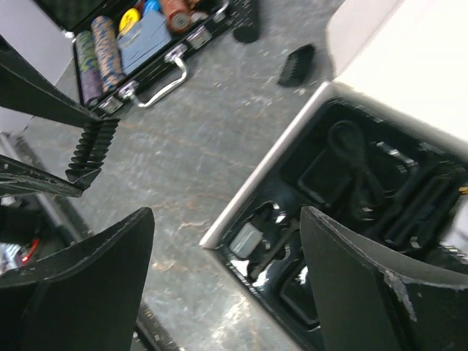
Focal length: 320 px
Q: The black cylinder at [240, 23], left of the hand or right of it?
A: right
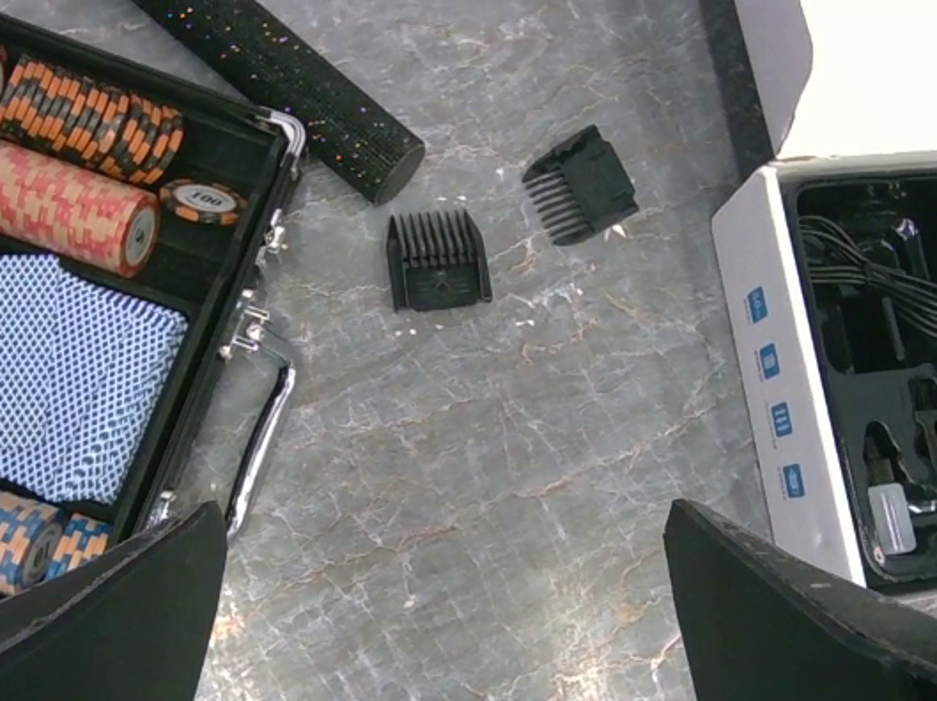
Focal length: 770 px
Q: The square-set comb at [581, 190], left of the hand or right of it?
A: right
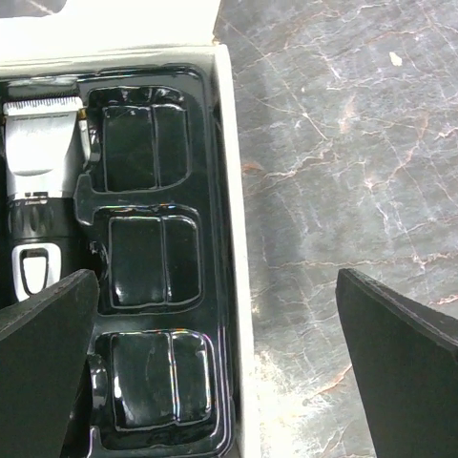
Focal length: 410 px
Q: The silver-and-black hair clipper at [46, 137], left of the hand or right of it?
A: left
